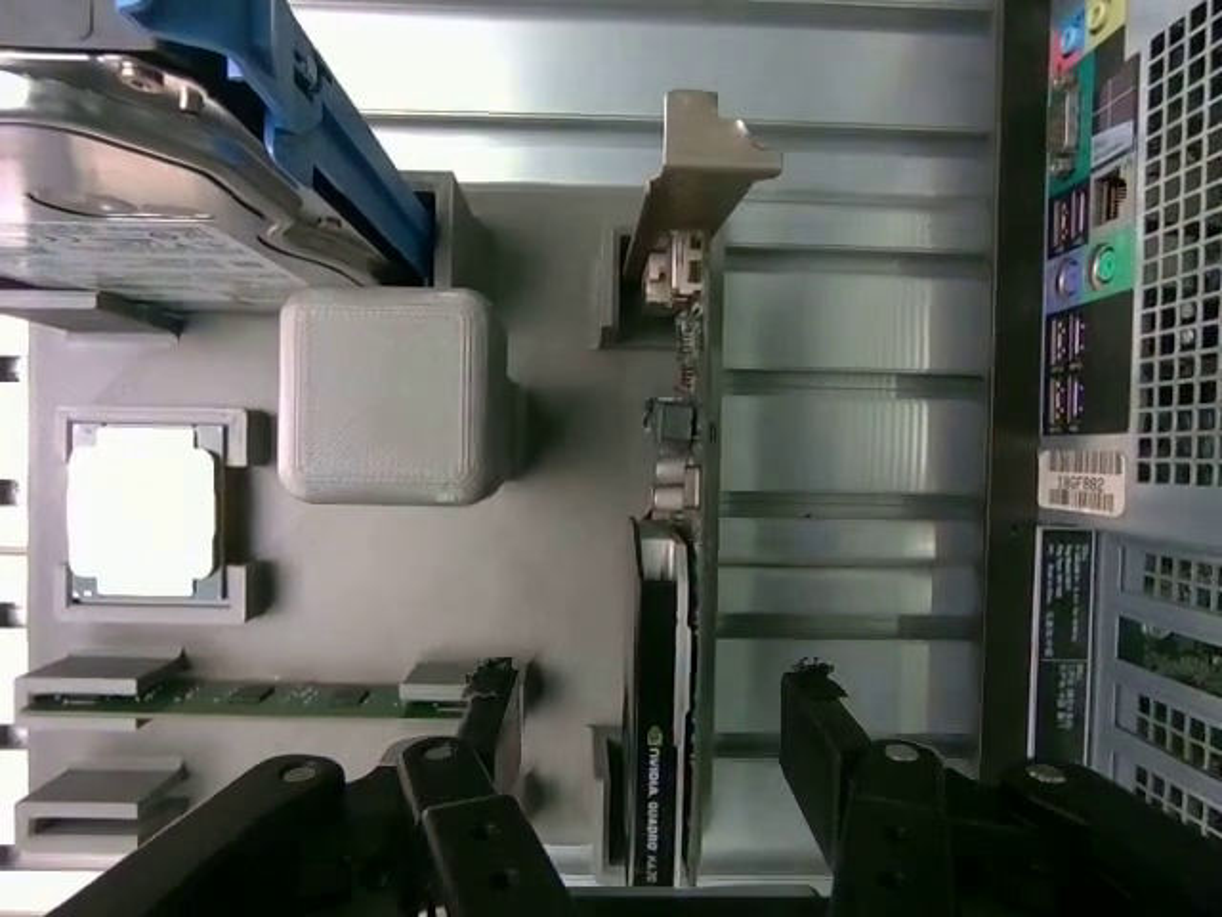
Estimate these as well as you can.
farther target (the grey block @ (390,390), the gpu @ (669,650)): gpu
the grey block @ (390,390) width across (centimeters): 3
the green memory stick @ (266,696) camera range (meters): 0.22
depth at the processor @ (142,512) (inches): 9
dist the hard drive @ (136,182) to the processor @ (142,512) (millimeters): 134
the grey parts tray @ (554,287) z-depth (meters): 0.24
